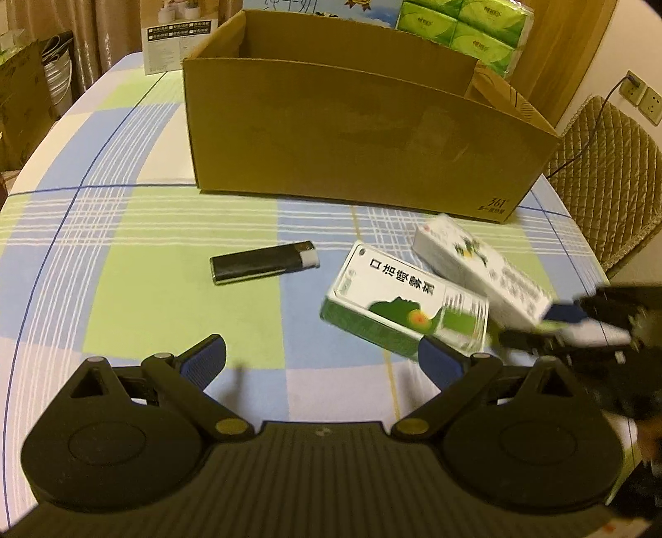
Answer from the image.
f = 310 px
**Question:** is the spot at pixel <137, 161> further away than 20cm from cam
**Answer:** Yep.

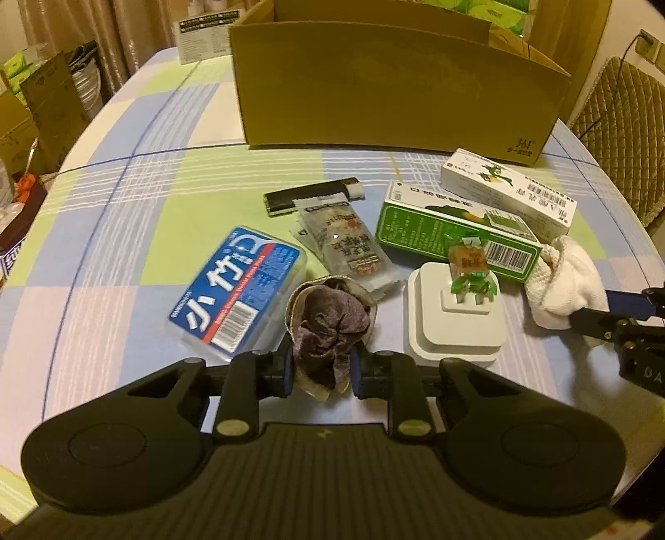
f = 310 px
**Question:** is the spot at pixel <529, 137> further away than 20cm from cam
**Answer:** Yep.

